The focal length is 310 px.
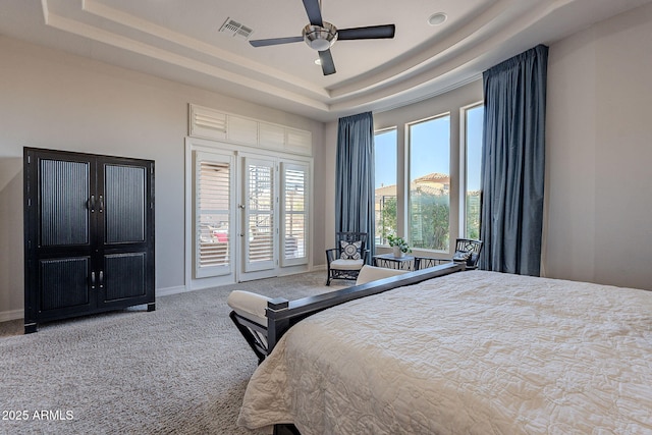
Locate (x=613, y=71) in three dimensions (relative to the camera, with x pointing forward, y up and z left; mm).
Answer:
(2994, 1421, -2806)

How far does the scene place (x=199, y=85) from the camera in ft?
15.1

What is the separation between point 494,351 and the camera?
1072 millimetres

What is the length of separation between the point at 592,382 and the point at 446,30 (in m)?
3.92

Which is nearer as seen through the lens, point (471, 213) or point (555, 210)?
point (555, 210)

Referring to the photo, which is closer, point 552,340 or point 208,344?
point 552,340

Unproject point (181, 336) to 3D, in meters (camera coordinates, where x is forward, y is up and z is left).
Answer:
(2.97, -1.15, 1.39)

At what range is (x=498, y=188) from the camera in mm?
3838

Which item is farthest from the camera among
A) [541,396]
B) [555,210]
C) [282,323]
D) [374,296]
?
[555,210]

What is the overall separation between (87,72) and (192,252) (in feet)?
8.70

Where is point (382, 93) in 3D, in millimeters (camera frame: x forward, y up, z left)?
(5039, 2040, -928)

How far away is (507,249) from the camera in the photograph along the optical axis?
370cm

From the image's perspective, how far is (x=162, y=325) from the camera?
326 cm

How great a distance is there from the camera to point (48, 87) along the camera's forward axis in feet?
11.8

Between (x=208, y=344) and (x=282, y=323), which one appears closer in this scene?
(x=282, y=323)

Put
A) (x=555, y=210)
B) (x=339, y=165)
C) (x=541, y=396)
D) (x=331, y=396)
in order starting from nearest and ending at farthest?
(x=541, y=396), (x=331, y=396), (x=555, y=210), (x=339, y=165)

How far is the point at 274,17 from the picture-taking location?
3.41 metres

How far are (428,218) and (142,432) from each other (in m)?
4.48

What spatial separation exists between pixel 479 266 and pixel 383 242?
6.65 feet

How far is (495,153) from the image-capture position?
3.90m

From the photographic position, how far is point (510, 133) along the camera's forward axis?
12.2 feet

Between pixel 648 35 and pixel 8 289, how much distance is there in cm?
696

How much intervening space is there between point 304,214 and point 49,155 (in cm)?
391
